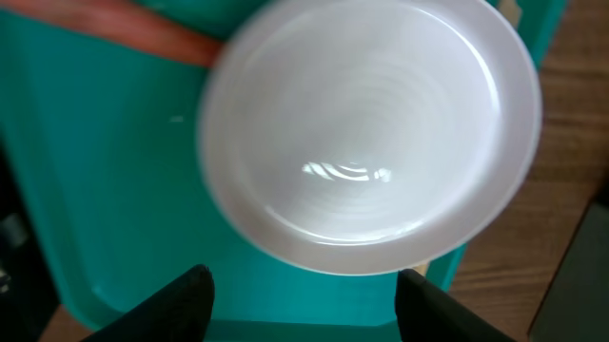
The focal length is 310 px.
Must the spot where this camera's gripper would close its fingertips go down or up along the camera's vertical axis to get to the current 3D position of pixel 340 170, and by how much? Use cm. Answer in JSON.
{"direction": "up", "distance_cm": 3.5}

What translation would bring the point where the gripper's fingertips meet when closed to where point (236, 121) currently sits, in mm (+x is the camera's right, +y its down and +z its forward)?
(-40, -64, 90)

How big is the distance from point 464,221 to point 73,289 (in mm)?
301

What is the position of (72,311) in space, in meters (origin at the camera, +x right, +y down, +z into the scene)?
(-0.187, 0.112, 0.246)

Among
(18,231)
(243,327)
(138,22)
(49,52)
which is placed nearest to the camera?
(138,22)

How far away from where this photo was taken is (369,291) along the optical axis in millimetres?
262

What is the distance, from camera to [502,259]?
0.249 m

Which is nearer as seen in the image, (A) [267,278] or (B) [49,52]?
(B) [49,52]

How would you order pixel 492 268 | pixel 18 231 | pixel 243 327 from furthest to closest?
1. pixel 243 327
2. pixel 492 268
3. pixel 18 231

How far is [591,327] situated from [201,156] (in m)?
0.309

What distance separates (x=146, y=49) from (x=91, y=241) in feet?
0.535

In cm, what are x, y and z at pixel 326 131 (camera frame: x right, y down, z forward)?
(1.3, -2.5, 19.2)

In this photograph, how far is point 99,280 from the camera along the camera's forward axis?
0.254 metres

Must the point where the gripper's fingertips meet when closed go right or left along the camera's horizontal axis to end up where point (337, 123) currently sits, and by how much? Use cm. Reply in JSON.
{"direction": "right", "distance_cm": 2.0}

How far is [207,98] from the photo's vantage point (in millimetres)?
177

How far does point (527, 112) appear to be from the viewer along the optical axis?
178 millimetres

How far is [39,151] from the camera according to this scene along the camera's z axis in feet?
0.645

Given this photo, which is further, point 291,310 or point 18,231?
point 291,310

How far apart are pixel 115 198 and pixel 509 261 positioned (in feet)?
1.010

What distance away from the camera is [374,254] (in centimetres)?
23.0

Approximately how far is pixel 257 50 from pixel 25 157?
16.2 centimetres

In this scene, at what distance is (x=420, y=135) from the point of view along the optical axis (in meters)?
0.195

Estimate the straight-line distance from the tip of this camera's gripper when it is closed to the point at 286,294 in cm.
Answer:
18.2

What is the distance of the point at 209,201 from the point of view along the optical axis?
0.220 metres

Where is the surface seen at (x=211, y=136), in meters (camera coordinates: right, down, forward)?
(-0.056, -0.021, 0.185)

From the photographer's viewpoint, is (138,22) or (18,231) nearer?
(138,22)

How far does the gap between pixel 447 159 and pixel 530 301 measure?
0.178m
